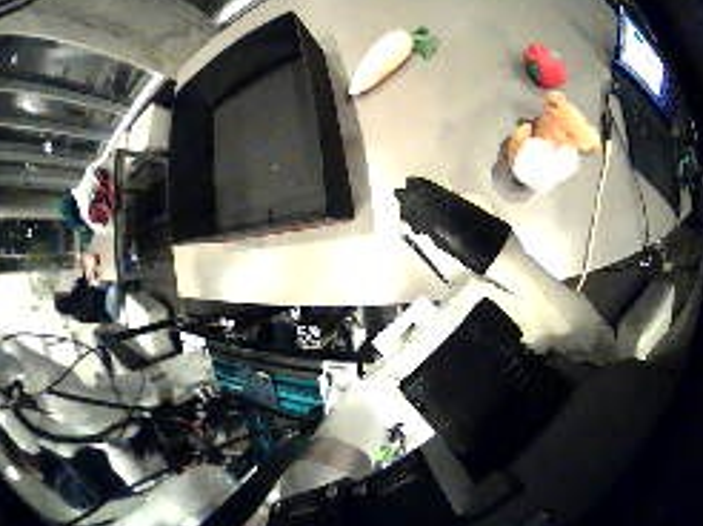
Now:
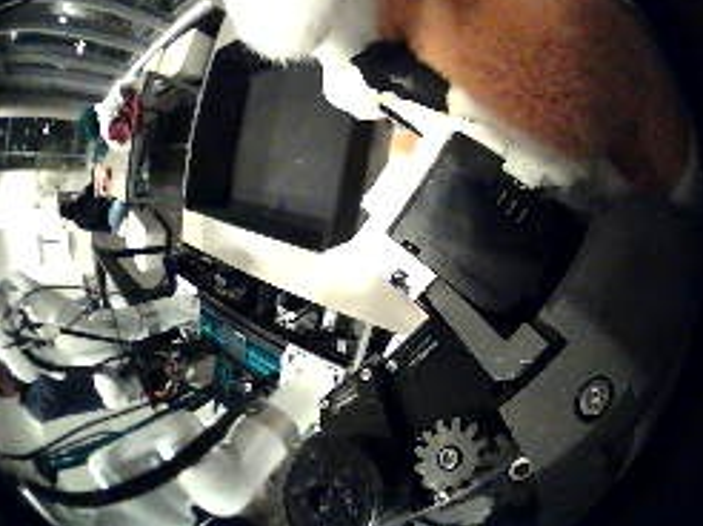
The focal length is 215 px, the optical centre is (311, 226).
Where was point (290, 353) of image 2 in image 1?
[327, 372]
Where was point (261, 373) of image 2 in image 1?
[299, 412]
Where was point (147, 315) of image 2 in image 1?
[153, 379]
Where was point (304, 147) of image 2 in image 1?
[277, 152]
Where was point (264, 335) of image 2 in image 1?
[291, 364]
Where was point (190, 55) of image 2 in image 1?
[153, 129]
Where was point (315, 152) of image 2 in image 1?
[290, 153]
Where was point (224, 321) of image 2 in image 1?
[242, 366]
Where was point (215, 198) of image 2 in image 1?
[202, 232]
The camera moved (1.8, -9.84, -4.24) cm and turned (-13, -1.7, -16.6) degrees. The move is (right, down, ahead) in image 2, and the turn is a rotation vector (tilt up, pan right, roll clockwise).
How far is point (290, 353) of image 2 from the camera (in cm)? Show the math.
Match in image 1: (327, 372)
Lens distortion: too large to triangulate
Depth by eye ≈ 42.9 cm
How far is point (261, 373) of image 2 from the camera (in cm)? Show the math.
Match in image 1: (299, 412)
Lens distortion: too large to triangulate
Depth by eye ≈ 49.1 cm
